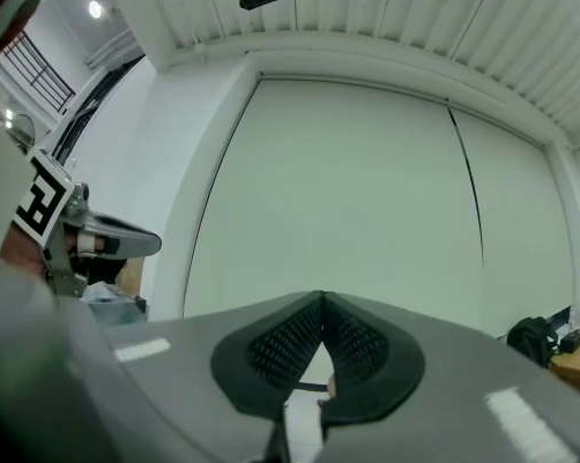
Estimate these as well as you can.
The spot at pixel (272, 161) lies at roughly 99 cm from the camera.
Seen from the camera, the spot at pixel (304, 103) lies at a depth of 105 cm.
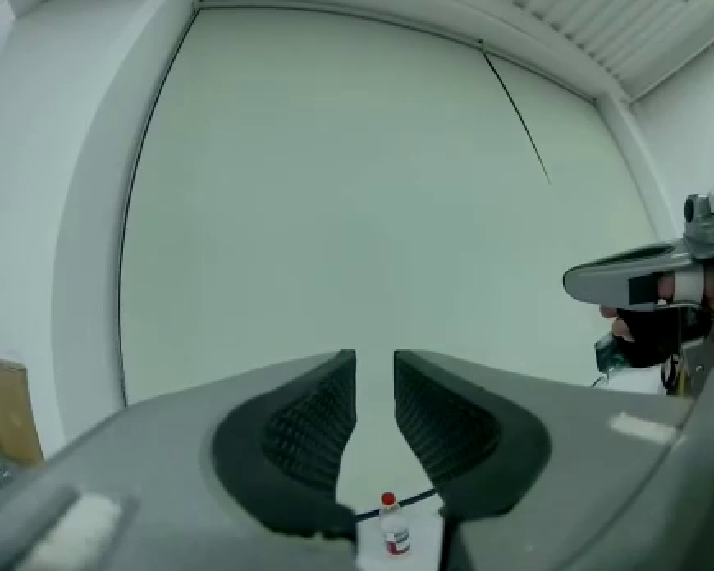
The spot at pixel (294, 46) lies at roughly 71 cm from the camera.
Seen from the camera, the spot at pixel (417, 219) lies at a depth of 74 cm.
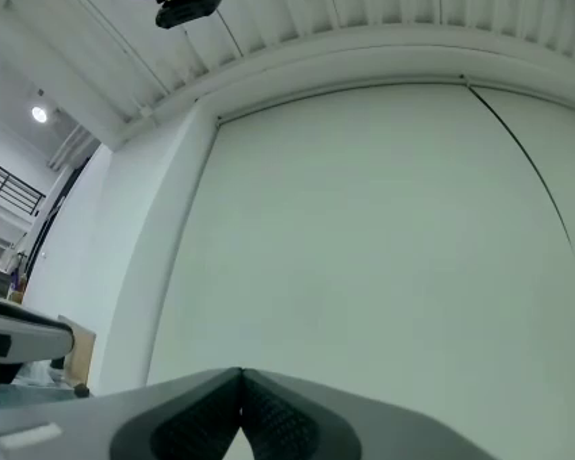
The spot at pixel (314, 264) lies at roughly 67 cm from the camera.
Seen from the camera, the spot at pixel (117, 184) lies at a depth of 114 cm.
